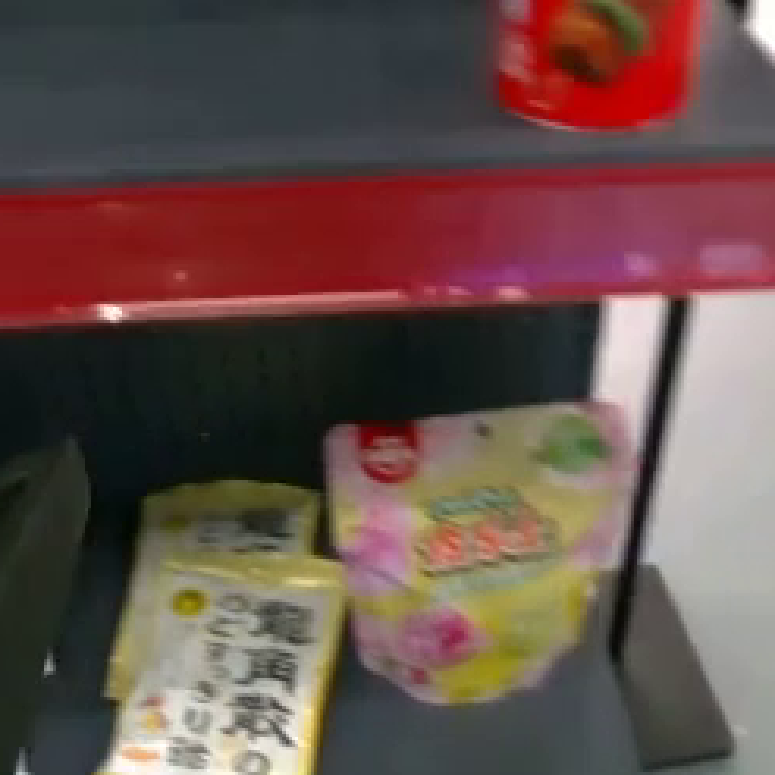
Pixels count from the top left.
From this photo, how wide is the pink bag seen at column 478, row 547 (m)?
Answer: 0.169 m
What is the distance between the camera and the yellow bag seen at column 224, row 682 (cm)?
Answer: Approximately 68.2 cm.
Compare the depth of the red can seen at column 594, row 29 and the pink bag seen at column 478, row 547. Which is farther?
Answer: The pink bag.
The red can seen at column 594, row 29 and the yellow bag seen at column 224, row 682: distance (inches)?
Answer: They're about 18.9 in apart.
